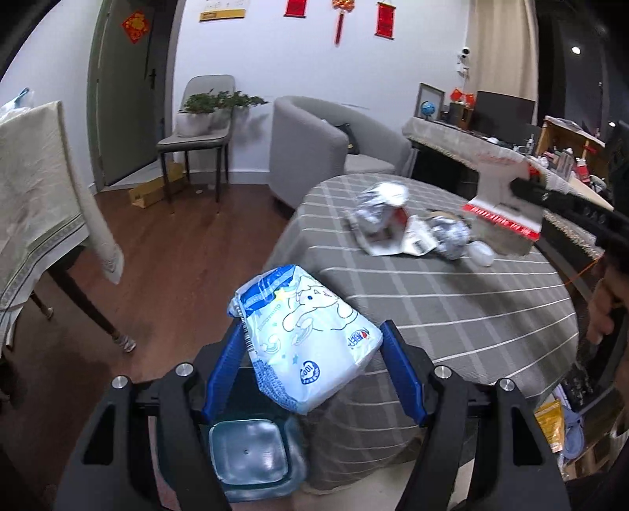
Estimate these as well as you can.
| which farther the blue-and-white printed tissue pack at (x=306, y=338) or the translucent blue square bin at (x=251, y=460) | the translucent blue square bin |
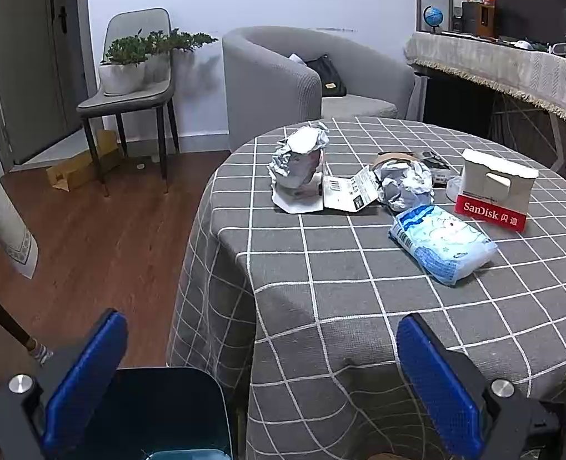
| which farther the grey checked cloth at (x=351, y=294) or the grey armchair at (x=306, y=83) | the grey armchair |
